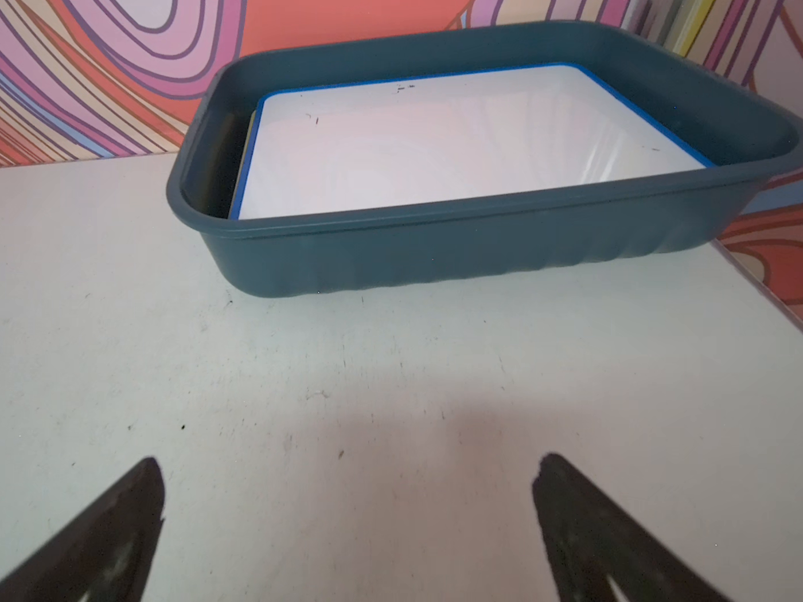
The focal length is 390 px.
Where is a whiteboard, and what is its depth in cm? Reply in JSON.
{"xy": [381, 144], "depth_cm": 29.8}
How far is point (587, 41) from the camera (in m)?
0.358
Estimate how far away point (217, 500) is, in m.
0.170
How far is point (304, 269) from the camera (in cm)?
21.5
